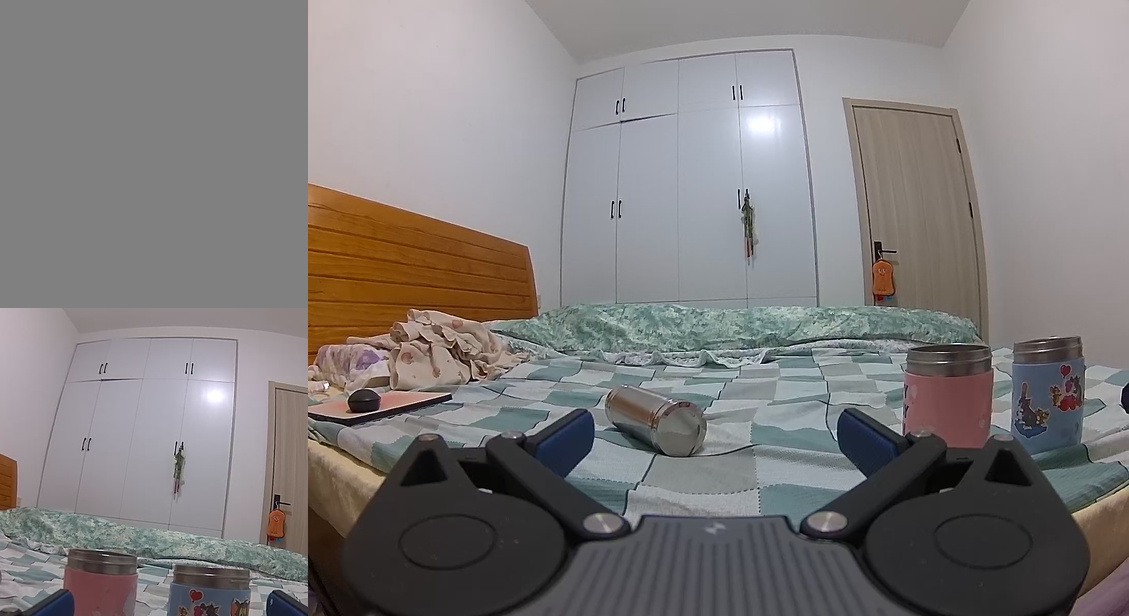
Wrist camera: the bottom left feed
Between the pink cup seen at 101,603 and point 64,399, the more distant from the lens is point 64,399.
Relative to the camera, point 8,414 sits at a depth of 2.26m.
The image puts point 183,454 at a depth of 2.54m.
